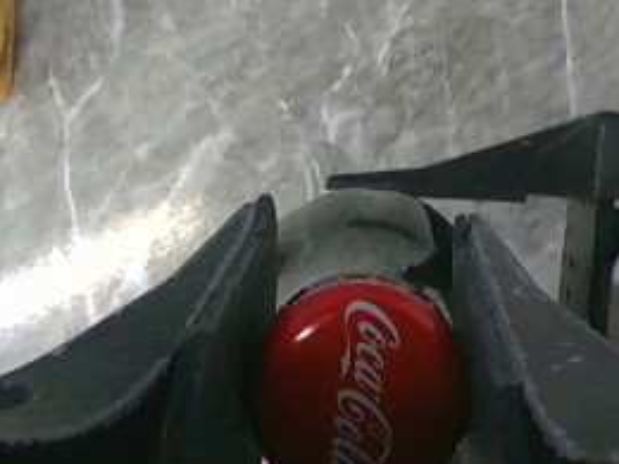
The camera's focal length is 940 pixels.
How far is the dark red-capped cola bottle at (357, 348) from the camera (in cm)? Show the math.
True size ≈ 1.9 cm
Edges: (265, 348), (458, 348)
Size in pixels = 458 − 265 = 193 px
Distance = focal length × true size / size in pixels = 940 × 1.9 / 193 = 9.3 cm
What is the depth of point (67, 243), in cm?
50.6
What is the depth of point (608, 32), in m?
0.560
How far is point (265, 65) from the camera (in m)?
0.534
